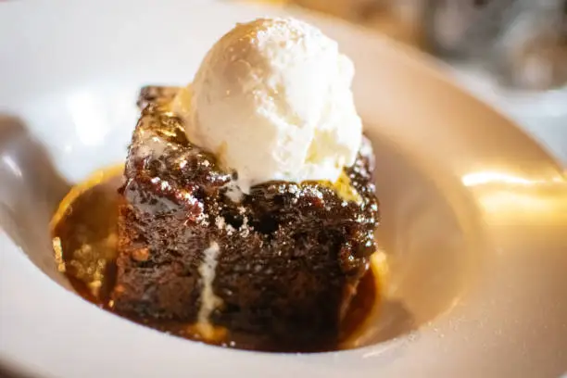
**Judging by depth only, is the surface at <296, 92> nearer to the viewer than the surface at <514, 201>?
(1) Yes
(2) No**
(1)

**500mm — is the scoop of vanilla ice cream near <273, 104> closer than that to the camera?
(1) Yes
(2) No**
(1)

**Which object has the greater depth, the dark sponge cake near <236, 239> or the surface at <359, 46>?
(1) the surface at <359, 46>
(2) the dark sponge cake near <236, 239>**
(1)

